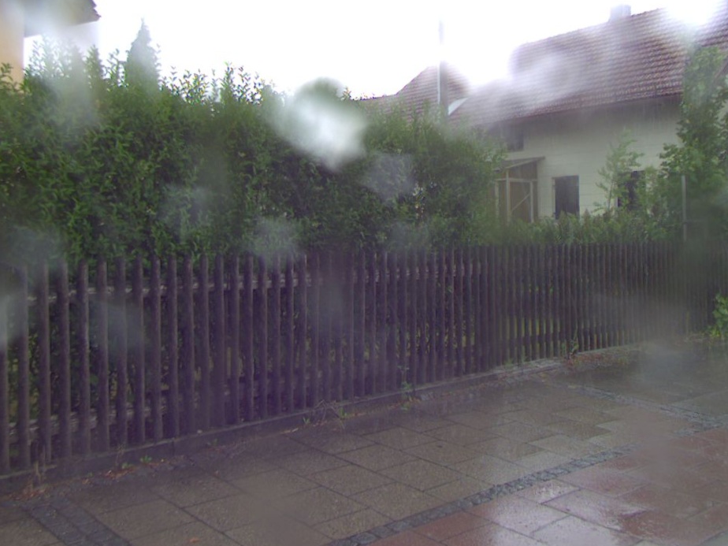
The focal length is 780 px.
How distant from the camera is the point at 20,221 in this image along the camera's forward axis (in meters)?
4.03

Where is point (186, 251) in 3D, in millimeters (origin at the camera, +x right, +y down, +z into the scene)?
(-1092, -129, 4746)

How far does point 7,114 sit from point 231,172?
1.43 metres

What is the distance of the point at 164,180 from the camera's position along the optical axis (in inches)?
183

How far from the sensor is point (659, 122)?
61.4 ft

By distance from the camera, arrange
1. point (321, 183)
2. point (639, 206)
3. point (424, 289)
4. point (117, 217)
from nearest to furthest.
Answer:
1. point (117, 217)
2. point (321, 183)
3. point (424, 289)
4. point (639, 206)

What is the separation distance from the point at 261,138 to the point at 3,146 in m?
1.65

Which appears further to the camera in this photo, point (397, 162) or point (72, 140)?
point (397, 162)

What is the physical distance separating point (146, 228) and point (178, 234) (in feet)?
0.66

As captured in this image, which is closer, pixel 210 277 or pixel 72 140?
pixel 72 140

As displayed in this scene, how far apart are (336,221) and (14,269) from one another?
2325 mm

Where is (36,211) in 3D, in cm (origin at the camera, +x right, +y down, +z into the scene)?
(-175, -31, 408)

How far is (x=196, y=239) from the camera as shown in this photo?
475 centimetres

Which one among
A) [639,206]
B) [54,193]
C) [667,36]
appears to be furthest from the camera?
[667,36]

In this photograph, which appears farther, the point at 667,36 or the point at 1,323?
the point at 667,36

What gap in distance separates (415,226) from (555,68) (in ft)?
57.8

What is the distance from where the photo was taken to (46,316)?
169 inches

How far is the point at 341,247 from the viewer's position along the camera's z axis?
5567 millimetres

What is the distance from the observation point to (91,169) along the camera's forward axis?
426 centimetres

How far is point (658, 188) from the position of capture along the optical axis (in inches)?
406

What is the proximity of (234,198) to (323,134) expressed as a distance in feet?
2.65

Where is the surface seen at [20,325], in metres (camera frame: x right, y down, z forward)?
(-1.94, 0.28, 4.36)

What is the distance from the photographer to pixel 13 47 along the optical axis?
8.89 m
